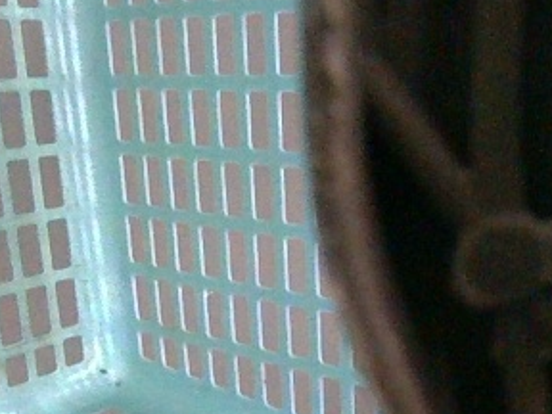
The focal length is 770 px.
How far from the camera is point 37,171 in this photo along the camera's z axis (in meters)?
0.326

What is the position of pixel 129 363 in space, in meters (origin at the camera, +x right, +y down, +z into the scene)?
(-0.066, 0.072, 0.353)

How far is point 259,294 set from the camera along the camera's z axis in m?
0.297

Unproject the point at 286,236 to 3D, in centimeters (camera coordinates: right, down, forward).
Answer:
(0.4, 1.1, 28.2)

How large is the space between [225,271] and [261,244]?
0.079 ft

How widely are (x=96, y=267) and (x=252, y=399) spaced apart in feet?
0.312

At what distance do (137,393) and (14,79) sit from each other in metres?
0.141

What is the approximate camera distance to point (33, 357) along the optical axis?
1.104ft

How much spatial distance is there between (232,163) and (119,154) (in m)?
0.062

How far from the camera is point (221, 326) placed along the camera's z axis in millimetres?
314

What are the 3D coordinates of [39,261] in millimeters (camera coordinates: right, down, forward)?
(-98, 24, 333)

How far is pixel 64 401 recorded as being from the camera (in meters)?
0.342

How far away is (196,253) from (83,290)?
0.064 m

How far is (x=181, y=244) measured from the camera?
32.0 centimetres

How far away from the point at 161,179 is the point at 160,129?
0.020m

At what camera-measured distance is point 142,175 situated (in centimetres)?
32.7

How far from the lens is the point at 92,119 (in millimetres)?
335

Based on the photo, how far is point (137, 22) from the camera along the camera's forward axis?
12.24 inches
